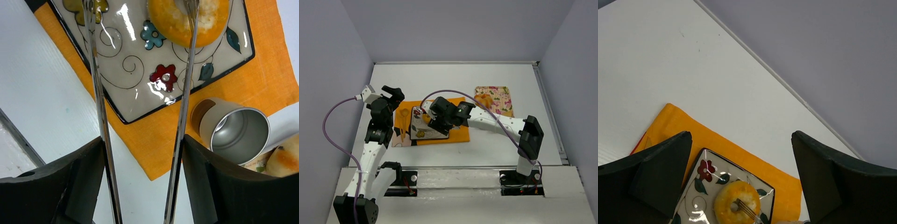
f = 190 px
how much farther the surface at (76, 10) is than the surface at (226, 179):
146 millimetres
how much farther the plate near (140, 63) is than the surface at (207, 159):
150 millimetres
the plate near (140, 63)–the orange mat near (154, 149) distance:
134 millimetres
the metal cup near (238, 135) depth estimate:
265 millimetres
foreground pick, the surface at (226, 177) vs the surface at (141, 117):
The surface at (226, 177)
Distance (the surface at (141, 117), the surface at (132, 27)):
117 millimetres
